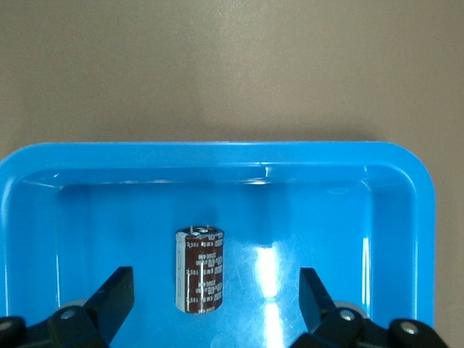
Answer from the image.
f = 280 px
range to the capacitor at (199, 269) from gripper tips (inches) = 0.5
